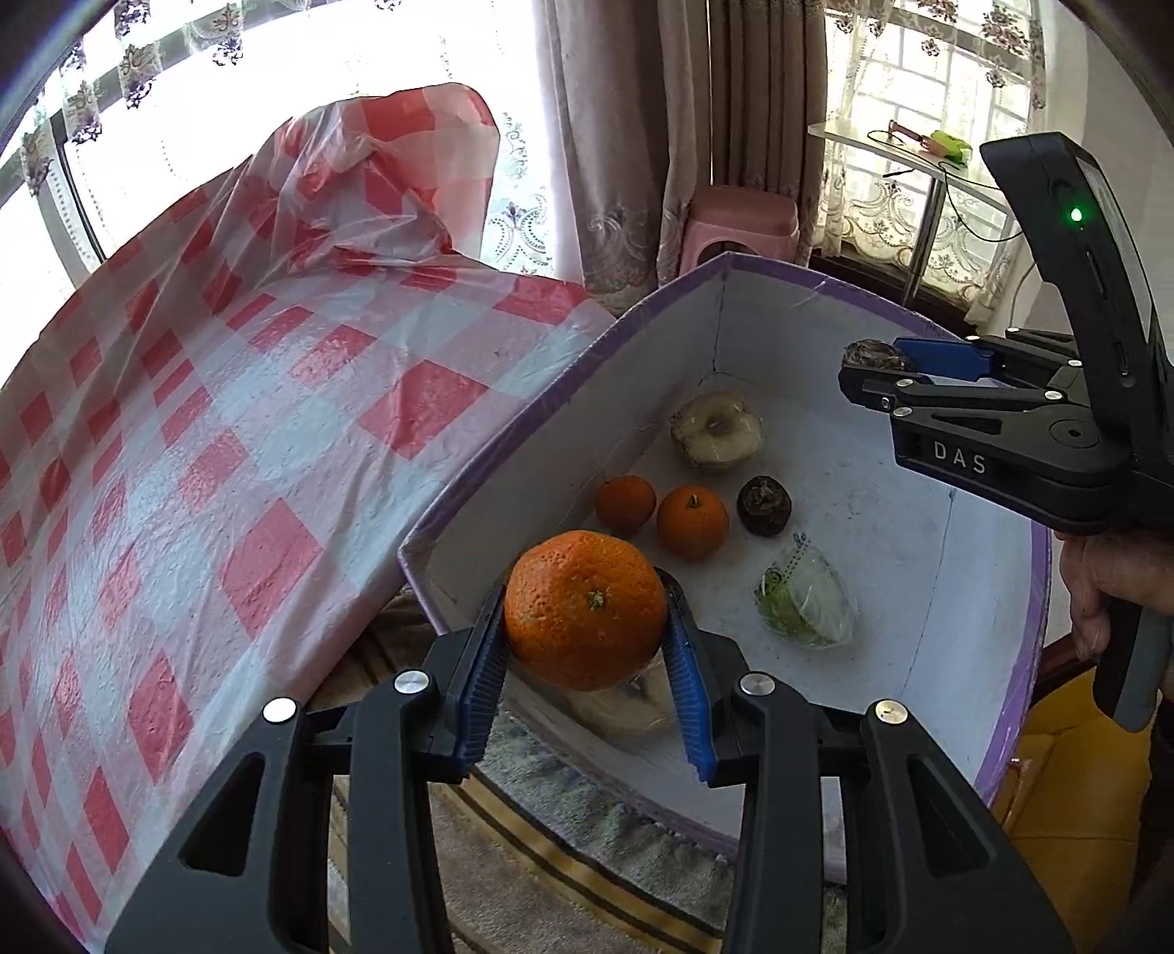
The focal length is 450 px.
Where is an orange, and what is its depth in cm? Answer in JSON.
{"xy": [585, 611], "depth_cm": 9.7}
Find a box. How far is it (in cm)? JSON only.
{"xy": [514, 434], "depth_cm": 20.1}
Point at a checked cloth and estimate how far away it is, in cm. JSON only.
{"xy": [243, 441], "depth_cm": 22.6}
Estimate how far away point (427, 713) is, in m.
0.071
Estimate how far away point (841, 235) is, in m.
1.293
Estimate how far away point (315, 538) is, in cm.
17.8
